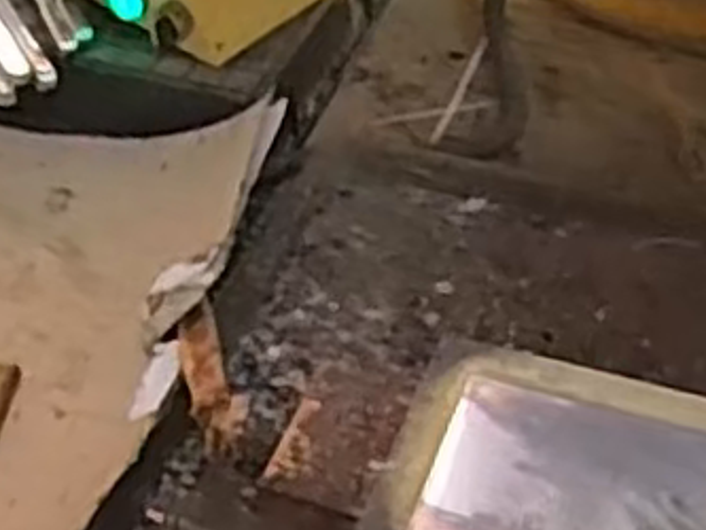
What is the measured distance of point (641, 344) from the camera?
0.778 metres

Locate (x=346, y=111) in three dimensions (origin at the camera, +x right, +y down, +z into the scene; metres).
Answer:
(-0.005, -0.112, 0.970)

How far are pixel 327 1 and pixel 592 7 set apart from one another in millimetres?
201

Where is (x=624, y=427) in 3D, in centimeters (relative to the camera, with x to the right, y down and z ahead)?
(12.8, 7.6, 64.2)

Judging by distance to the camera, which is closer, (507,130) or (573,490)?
(573,490)

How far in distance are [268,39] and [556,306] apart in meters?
0.294

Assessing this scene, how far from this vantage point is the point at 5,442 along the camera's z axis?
790 millimetres

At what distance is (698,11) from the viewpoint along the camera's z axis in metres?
0.998

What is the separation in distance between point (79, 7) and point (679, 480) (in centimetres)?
59.2

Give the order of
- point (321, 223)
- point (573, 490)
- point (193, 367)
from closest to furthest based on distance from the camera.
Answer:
point (573, 490)
point (193, 367)
point (321, 223)

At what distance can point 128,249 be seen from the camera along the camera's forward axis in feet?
2.928

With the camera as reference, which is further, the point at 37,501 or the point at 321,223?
the point at 321,223

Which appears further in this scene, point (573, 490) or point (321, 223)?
point (321, 223)

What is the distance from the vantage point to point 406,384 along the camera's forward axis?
68.2 cm

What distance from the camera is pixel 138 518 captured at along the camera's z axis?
71.4 cm

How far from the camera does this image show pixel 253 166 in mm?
823

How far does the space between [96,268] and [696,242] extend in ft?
1.269

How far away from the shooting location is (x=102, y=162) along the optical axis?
0.946 m

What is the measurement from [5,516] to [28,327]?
0.141m

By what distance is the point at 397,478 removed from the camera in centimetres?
62.6

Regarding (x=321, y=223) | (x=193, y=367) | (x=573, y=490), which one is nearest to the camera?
(x=573, y=490)

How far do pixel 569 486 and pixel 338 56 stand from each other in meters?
0.491

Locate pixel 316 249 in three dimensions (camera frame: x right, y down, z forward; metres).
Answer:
(-0.023, -0.010, 0.860)
